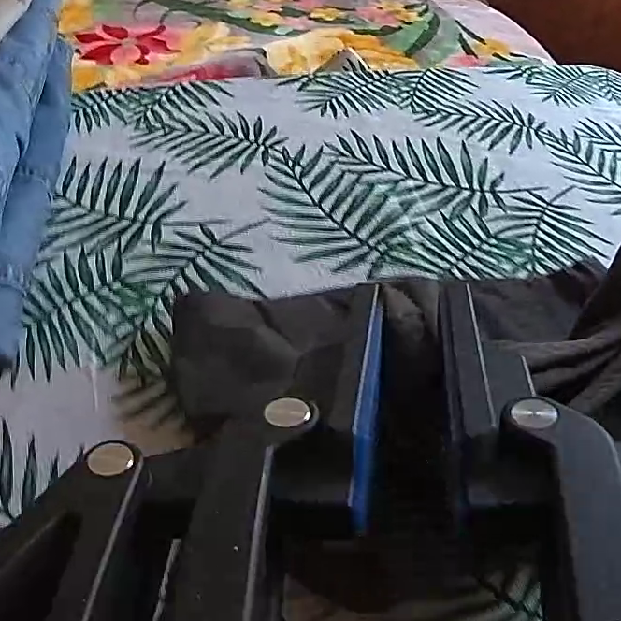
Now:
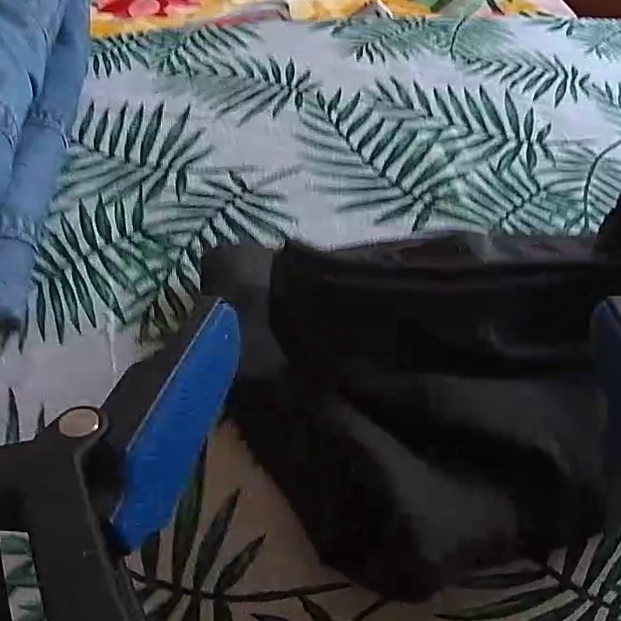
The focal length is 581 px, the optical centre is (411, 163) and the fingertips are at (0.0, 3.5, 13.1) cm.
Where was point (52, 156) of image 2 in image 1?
[38, 210]
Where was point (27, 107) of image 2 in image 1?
[15, 165]
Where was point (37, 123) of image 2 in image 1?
[24, 180]
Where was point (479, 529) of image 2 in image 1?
[425, 548]
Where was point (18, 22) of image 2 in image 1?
[4, 86]
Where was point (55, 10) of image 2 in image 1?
[38, 73]
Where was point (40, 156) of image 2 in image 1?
[27, 210]
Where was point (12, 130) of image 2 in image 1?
[2, 188]
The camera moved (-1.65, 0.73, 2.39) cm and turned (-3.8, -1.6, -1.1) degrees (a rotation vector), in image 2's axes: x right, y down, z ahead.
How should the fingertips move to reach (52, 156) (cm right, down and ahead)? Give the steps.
In image 1: (38, 210)
Lens distortion: too large to triangulate
Depth by eye ≈ 25.2 cm
Right of the camera ≈ -18.1 cm
Down from the camera ≈ -0.3 cm
From the fingertips = (right, down, depth) - fingertips = (-18.1, -0.3, 25.2) - (0.0, 3.5, 13.1) = (-18.1, -3.8, 12.1) cm
Between the fingers? no
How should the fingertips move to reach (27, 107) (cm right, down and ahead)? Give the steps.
In image 1: (15, 165)
Lens distortion: too large to triangulate
Depth by eye ≈ 23.4 cm
Right of the camera ≈ -18.5 cm
Down from the camera ≈ -2.7 cm
From the fingertips = (right, down, depth) - fingertips = (-18.5, -2.7, 23.4) - (0.0, 3.5, 13.1) = (-18.5, -6.2, 10.3) cm
Between the fingers? no
